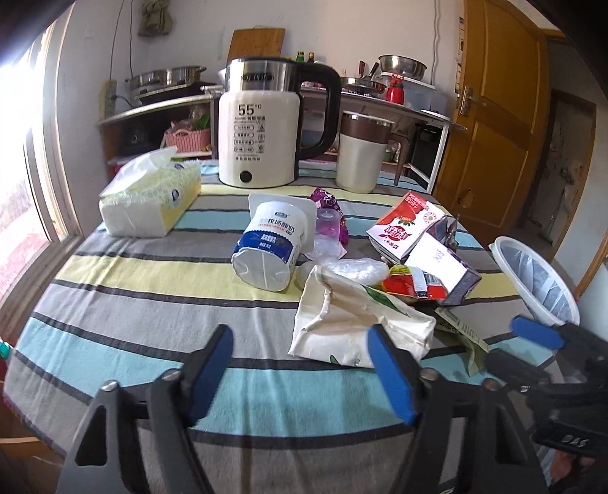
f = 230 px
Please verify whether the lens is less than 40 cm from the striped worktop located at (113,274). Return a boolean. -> True
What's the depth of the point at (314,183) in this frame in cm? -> 39.8
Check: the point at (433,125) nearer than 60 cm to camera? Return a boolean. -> False
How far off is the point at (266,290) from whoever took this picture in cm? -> 19.1
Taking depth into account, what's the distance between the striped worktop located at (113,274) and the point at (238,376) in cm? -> 16.8
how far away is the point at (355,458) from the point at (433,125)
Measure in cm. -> 161.5
